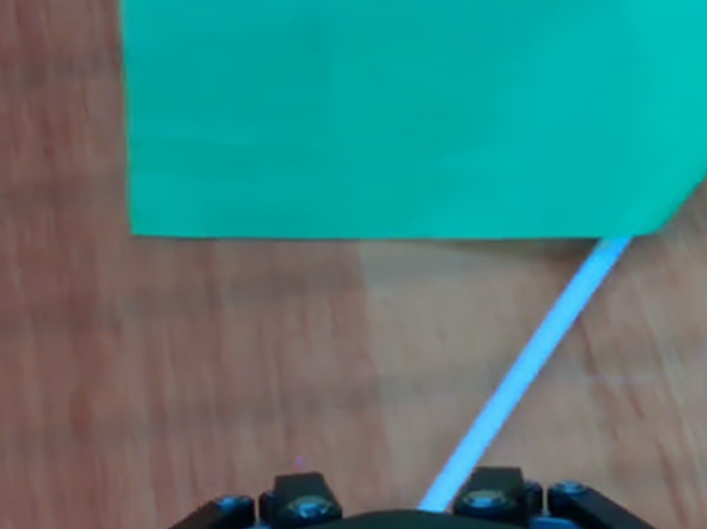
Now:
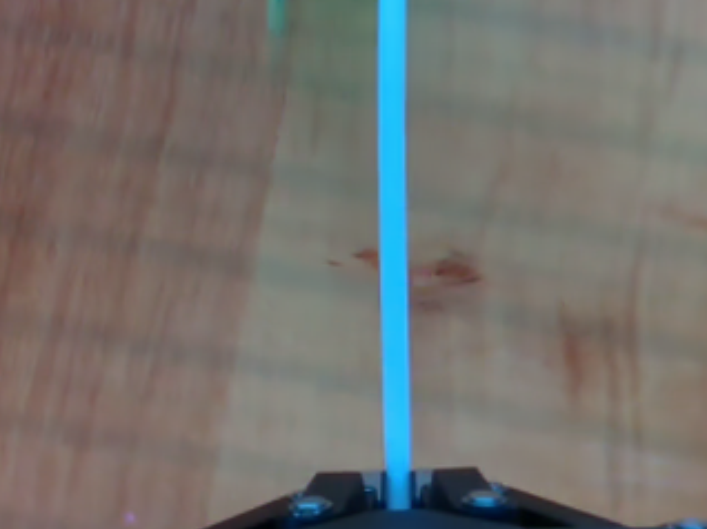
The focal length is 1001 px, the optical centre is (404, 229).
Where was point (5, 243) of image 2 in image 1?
[64, 342]
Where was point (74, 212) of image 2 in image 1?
[130, 278]
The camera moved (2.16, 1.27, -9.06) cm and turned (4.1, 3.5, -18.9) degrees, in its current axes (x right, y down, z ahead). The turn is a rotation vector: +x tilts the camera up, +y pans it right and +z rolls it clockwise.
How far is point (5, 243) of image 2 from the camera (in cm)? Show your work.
Same point in image 1: (64, 342)
Lens distortion: small
Without the rotation = (64, 342) rotated by (-4.1, -3.5, 18.9) degrees = (-38, 287)
Parallax in y = 287 - 243 = 44 px
Pixels from centre = 287 - 229 = 58 px
Depth = (focal length * move down - pixels from centre * move ahead) / parallax = (1001 * 1.27 - 58 * (-9.06)) / 44 = (1271.27 - (-525.48)) / 44 = 1796.75 / 44 = 40.8 cm
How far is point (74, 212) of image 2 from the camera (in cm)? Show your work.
Same point in image 1: (130, 278)
Lens distortion: small
Without the rotation = (130, 278) rotated by (-4.1, -3.5, 18.9) degrees = (50, 247)
Parallax in y = 247 - 212 = 35 px
Pixels from centre = 247 - 229 = 18 px
Depth = (focal length * move down - pixels from centre * move ahead) / parallax = (1001 * 1.27 - 18 * (-9.06)) / 35 = (1271.27 - (-163.08)) / 35 = 1434.35 / 35 = 41.0 cm
